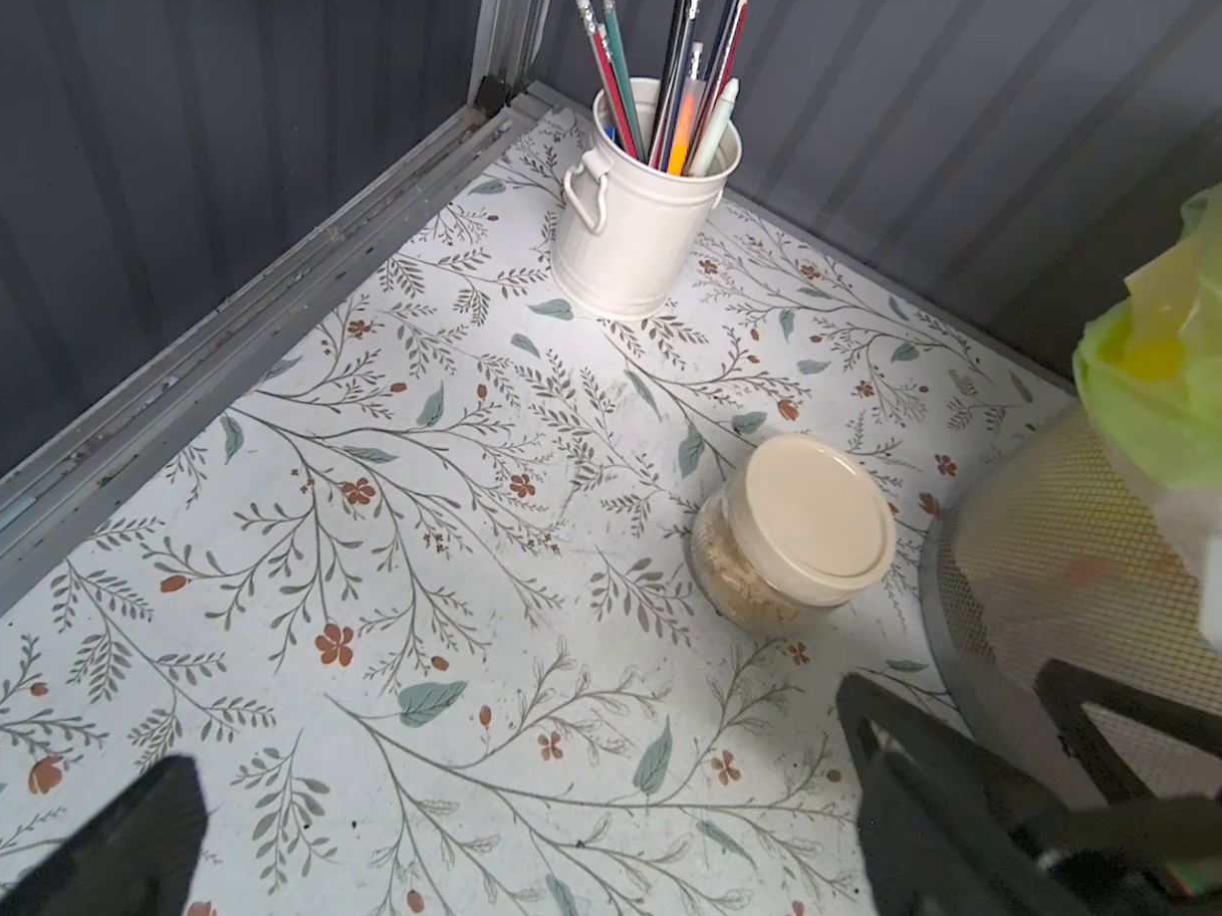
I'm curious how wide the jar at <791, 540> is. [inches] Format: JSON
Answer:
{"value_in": 3.9}
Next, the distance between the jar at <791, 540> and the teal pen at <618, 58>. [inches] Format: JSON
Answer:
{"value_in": 10.9}
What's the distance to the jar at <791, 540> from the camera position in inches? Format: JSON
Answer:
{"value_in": 12.3}
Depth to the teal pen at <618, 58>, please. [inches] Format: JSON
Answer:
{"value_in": 15.7}
